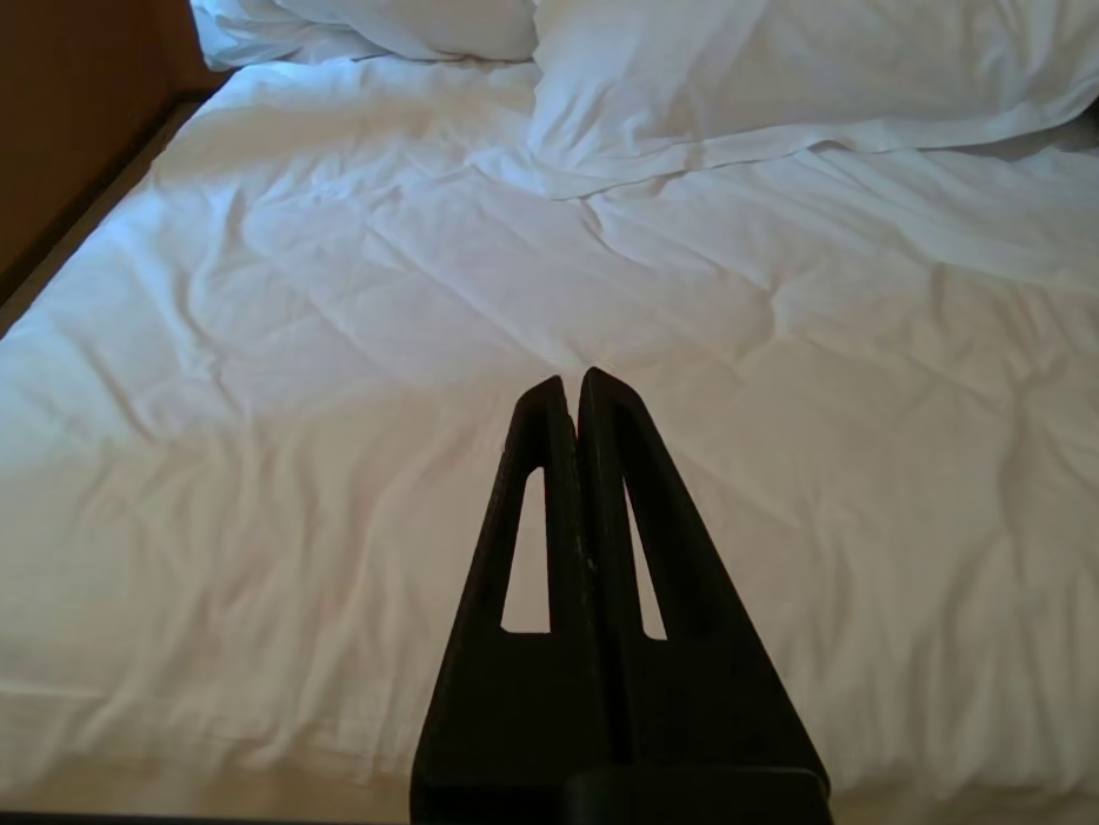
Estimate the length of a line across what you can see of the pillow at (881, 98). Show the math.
True span ~ 61.4 cm
Edges: (537, 98), (1093, 98)
Apparent span = 1093 - 537 = 556 px
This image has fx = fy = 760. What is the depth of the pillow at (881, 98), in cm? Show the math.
Depth = focal length * true span / apparent span = 760 * 61.4 / 556 = 83.9 cm
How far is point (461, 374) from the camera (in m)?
0.596
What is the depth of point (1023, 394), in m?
0.563
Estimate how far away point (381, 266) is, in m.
0.712
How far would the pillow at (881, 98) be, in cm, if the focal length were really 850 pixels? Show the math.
Depth = focal length * true span / apparent span = 850 * 61.4 / 556 = 93.9 cm
